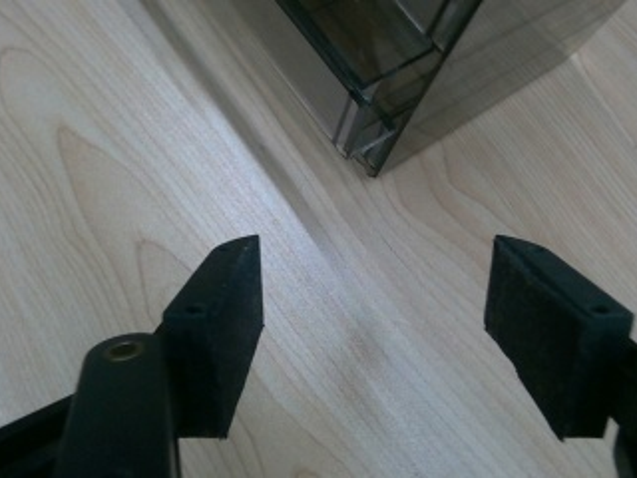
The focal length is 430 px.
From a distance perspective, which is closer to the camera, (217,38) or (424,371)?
(424,371)

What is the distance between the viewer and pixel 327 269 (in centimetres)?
16.7

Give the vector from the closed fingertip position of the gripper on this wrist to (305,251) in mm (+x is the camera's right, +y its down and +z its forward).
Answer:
(-19, -1, 57)

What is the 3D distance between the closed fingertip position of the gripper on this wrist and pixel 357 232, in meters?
0.062

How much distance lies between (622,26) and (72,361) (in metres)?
0.303

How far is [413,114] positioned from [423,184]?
52 millimetres

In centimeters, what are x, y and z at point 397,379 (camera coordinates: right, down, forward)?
(2.9, 5.2, 15.8)

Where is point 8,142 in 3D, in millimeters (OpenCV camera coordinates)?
(-116, -36, 168)

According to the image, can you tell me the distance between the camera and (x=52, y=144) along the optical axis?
16.9 centimetres

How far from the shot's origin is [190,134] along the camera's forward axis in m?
0.177

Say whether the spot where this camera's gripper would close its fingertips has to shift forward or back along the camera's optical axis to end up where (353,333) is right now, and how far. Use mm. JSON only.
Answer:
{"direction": "forward", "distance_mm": 49}

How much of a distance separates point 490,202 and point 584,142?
6.2 cm

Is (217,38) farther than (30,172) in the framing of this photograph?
Yes

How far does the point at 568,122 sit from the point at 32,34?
0.240 metres

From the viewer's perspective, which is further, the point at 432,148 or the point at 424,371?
the point at 432,148

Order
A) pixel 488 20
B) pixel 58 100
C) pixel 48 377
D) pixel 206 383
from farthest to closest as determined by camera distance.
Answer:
pixel 58 100 → pixel 48 377 → pixel 488 20 → pixel 206 383

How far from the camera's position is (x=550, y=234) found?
183 mm

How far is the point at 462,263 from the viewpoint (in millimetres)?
174

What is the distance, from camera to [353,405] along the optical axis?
15.3 cm

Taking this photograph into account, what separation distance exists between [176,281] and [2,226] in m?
0.064

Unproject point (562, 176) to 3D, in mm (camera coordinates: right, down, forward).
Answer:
(112, -29, 193)

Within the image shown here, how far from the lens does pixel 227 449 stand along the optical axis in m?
0.145

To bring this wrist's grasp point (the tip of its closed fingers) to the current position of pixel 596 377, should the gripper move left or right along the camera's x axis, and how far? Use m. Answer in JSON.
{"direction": "right", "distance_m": 0.031}

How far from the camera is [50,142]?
0.169m

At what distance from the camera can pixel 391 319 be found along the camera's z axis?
16.4 centimetres

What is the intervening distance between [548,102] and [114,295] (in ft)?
0.685

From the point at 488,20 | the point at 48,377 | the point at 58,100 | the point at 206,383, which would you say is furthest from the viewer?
the point at 58,100
